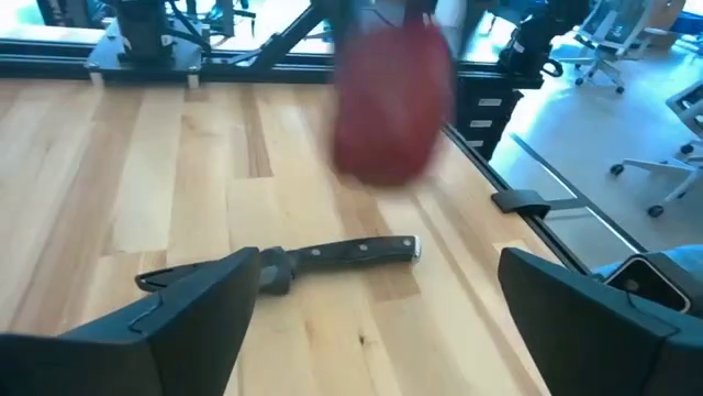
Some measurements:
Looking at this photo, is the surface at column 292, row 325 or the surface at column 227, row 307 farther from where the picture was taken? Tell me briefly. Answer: The more distant is the surface at column 292, row 325.
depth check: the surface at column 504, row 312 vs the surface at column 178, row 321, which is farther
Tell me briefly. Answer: The surface at column 504, row 312 is further.
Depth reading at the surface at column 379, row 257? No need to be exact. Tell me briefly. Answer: It's about 27 centimeters away.
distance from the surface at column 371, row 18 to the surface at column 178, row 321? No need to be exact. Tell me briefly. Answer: They're about 15 centimeters apart.
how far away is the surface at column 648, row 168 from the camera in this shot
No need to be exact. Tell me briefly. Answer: 223 centimeters or so.
